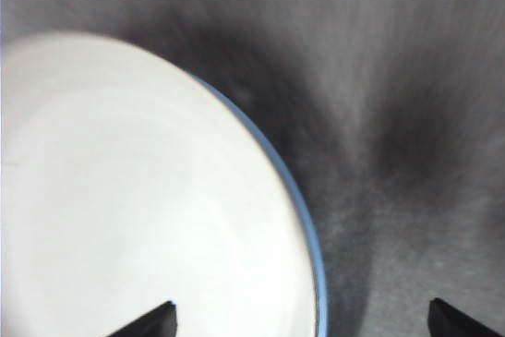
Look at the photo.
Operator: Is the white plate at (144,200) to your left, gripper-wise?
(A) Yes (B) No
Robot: (A)
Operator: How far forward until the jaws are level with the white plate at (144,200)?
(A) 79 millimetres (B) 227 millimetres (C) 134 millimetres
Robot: (A)
